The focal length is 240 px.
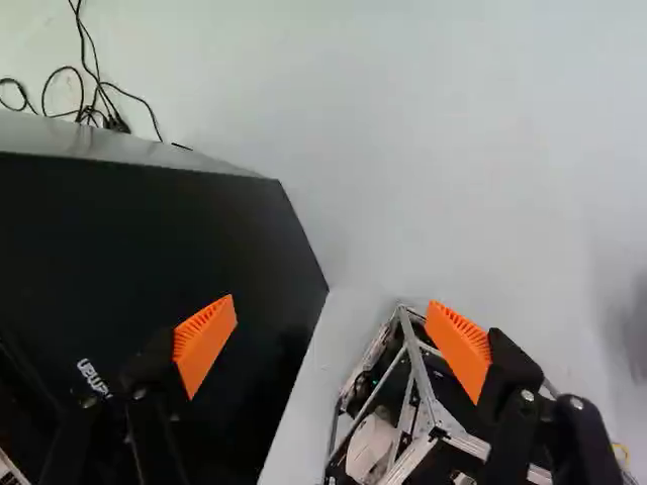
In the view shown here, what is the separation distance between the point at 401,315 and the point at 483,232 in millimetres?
407

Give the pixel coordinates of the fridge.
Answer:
(153, 244)

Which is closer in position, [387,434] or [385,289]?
[387,434]

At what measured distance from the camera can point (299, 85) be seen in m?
0.793

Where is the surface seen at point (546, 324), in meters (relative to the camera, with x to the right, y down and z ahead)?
(0.792, 0.268, 0.876)

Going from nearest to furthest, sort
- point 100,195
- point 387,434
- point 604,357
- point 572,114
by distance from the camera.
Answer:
point 100,195 → point 387,434 → point 572,114 → point 604,357

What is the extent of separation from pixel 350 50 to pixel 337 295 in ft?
2.732

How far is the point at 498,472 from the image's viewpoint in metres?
0.077

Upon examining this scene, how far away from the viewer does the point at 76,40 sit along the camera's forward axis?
849mm

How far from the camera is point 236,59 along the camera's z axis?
799 mm

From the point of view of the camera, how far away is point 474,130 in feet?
2.499

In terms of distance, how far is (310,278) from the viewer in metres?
0.848

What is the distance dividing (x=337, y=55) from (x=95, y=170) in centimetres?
75.9

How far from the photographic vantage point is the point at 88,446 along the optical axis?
8.3cm

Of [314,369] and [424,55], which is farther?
[314,369]

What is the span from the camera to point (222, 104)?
84.1cm

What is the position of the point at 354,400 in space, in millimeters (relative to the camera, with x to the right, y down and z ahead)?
(86, 577, 935)

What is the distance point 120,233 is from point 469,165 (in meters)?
0.910
